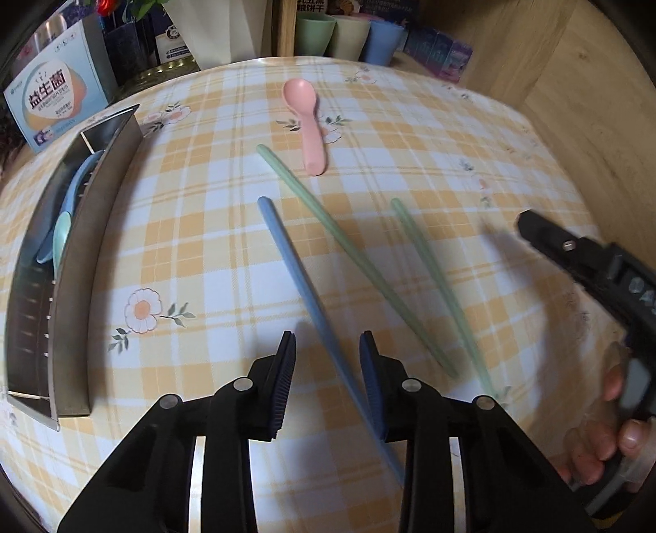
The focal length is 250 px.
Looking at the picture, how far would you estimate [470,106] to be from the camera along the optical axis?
0.312 meters

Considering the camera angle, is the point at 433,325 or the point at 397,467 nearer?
the point at 397,467

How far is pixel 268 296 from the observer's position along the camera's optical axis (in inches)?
5.65

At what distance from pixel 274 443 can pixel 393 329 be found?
0.095 m

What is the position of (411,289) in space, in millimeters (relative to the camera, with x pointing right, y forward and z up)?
(55, 157, -11)

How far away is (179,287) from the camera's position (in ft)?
0.453

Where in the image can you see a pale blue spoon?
(66, 222)

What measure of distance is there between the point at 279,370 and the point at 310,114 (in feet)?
0.689

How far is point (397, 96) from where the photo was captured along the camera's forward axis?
0.895 ft

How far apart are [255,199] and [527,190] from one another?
318 millimetres

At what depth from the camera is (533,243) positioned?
0.351 feet

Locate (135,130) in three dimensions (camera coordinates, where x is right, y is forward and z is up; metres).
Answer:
(-0.194, 0.170, 0.145)

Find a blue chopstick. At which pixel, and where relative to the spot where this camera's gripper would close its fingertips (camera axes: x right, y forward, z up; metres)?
(295,270), offset (-0.018, 0.020, 0.036)

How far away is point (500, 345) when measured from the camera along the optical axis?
5.82 inches

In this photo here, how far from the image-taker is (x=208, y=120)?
207 millimetres

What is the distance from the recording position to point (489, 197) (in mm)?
210

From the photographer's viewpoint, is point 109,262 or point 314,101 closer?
point 109,262

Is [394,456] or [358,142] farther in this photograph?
[358,142]

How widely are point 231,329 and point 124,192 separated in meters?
0.165
